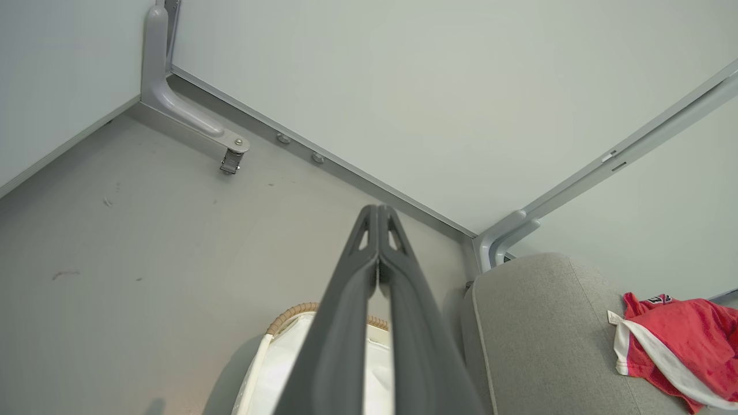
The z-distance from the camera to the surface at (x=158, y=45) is 44.3 centimetres.
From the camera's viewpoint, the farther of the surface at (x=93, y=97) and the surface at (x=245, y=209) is the surface at (x=245, y=209).
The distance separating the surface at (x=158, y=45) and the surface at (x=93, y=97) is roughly 13.0 centimetres.
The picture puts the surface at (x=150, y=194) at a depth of 49.0 centimetres.
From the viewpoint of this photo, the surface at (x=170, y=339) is 38.9 centimetres away.
